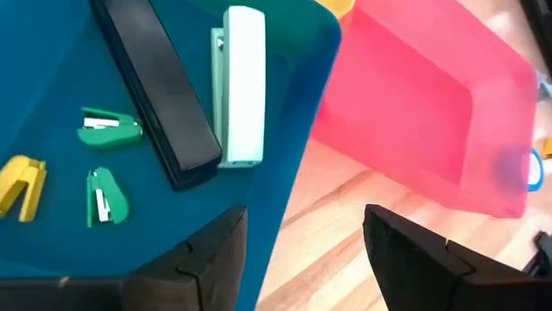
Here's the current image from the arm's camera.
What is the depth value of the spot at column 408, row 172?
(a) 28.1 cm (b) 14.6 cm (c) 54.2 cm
(a) 28.1 cm
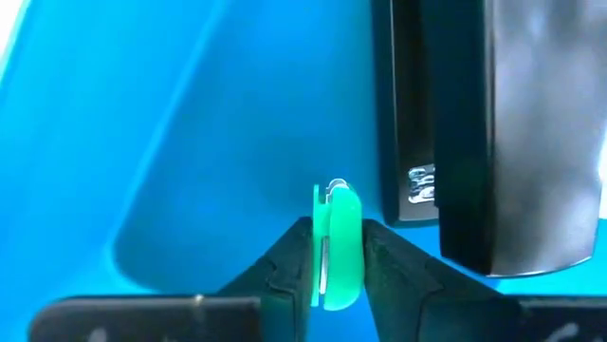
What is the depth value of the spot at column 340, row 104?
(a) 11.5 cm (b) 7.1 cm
(a) 11.5 cm
